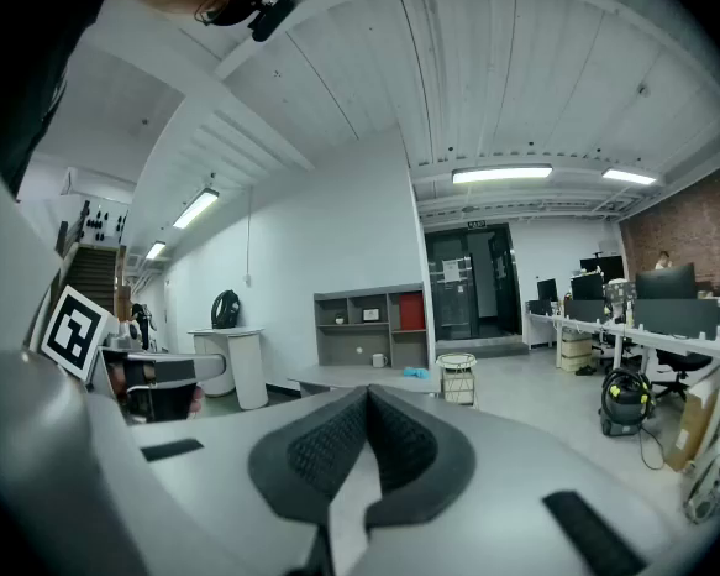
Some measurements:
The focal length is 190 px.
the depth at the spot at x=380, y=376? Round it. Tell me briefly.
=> Looks like 4ft.
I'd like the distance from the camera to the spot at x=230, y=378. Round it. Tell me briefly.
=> Somewhere near 6ft.
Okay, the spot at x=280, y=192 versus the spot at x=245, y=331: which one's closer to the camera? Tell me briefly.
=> Closer: the spot at x=245, y=331
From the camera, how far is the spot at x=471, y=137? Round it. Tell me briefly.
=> Maybe 5ft.
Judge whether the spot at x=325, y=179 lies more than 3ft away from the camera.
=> yes
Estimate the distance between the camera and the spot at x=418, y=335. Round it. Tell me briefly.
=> Somewhere near 4ft.
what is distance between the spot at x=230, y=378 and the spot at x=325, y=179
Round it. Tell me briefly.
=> It comes to 8ft.
